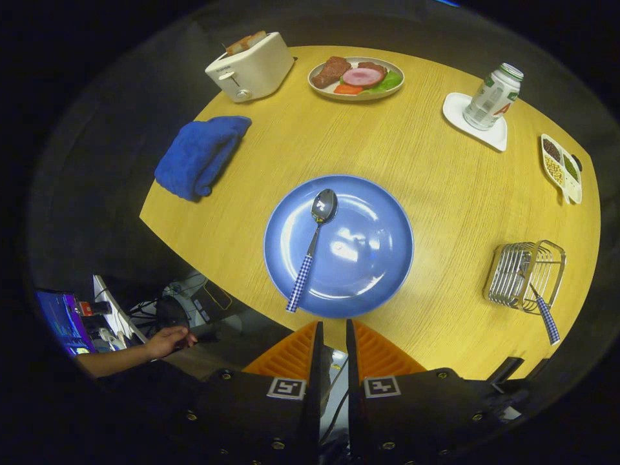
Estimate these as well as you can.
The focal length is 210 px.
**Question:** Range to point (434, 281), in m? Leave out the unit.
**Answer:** 0.250

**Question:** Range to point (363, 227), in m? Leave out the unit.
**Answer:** 0.284

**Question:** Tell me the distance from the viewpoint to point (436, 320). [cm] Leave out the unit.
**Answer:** 23.9

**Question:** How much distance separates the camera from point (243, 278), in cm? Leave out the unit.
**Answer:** 33.3

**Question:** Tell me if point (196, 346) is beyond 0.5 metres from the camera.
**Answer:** No.

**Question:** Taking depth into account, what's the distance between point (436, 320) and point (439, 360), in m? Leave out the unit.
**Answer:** 0.085

